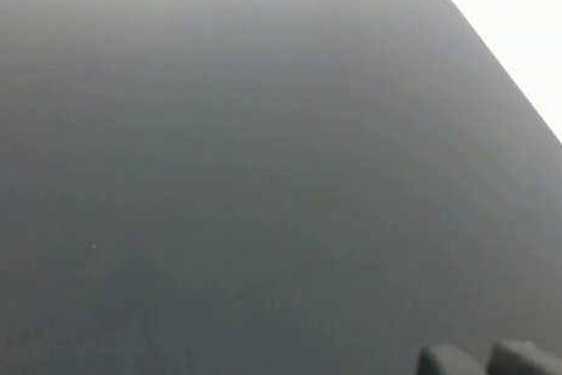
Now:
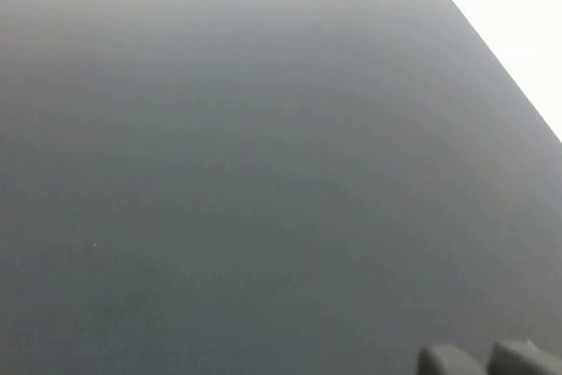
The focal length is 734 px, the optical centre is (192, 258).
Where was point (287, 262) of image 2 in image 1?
[286, 263]
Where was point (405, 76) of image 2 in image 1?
[405, 76]
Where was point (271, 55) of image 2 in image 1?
[270, 56]
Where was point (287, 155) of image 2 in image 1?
[286, 155]
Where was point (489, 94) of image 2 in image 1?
[488, 95]
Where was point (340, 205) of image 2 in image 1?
[340, 205]
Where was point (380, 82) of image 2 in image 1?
[379, 82]
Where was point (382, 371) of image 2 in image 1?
[381, 372]
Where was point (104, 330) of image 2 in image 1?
[103, 331]
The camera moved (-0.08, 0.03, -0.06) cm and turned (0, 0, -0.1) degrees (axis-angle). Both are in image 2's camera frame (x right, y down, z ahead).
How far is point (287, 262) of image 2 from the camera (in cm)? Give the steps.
Same point in image 1: (286, 263)
Lens distortion: small
With the camera's turn undone = (286, 263) rotated by (0, 0, 0.1) degrees = (286, 263)
Shift in x = 286 - 287 = -1 px, too small to triangulate
Depth by eye ≈ 34.9 cm
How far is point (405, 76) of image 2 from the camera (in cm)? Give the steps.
Same point in image 1: (405, 76)
Lens distortion: small
With the camera's turn undone = (405, 76) rotated by (0, 0, 0.1) degrees = (405, 76)
Shift in x = 405 - 405 = 0 px, too small to triangulate
Depth by eye ≈ 53.1 cm
